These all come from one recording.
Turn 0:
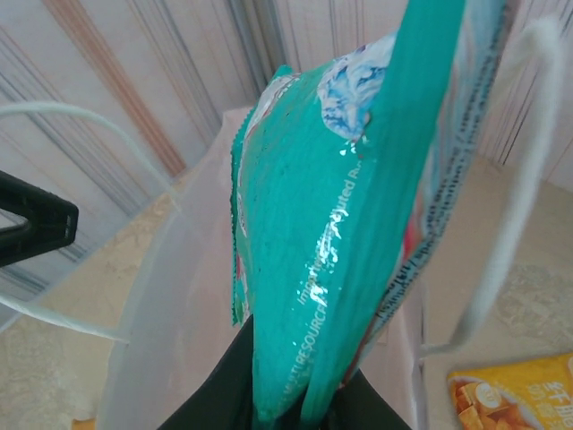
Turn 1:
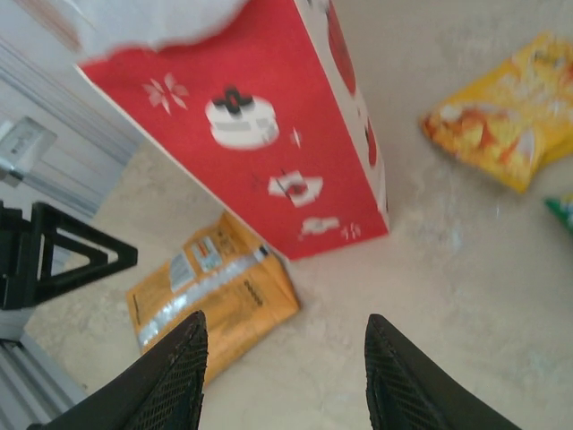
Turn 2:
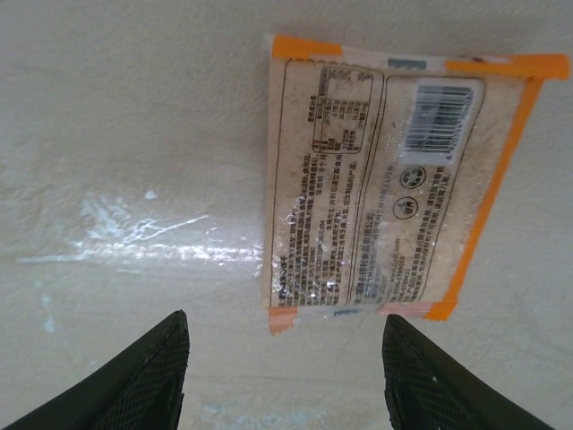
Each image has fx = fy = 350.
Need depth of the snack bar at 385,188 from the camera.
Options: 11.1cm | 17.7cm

11.1cm

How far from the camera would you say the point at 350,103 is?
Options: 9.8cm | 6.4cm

9.8cm

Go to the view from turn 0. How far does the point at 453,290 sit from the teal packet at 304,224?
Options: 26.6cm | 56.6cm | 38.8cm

38.8cm

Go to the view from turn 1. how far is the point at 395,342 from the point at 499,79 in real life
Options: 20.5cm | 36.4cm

36.4cm

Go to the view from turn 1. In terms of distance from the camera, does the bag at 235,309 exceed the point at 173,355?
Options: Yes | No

Yes

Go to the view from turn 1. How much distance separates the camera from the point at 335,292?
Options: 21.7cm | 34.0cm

34.0cm

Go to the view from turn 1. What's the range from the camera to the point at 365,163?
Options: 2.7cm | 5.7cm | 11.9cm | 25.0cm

25.0cm

